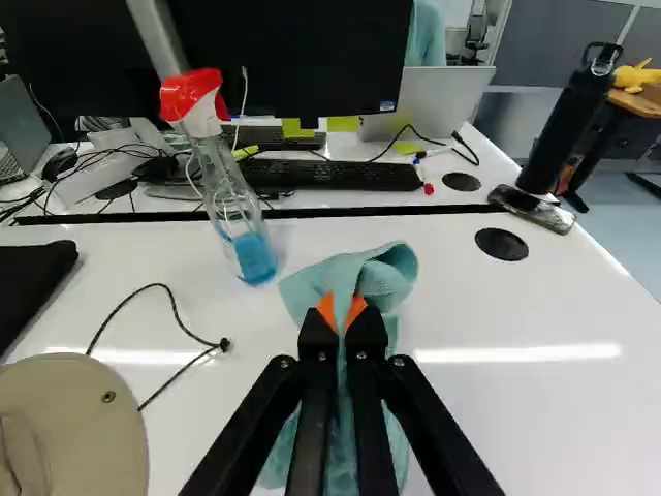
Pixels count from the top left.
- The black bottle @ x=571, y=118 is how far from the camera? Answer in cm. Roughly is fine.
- Maybe 46 centimeters.
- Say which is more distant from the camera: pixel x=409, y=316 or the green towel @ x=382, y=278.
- Pixel x=409, y=316, I'd say.
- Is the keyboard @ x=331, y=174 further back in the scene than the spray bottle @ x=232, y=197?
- yes
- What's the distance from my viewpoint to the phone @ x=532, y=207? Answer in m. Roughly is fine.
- Its depth is about 0.52 meters.
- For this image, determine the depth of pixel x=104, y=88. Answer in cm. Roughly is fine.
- Roughly 44 centimeters from the viewpoint.
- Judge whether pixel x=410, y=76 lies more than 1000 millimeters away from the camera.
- no
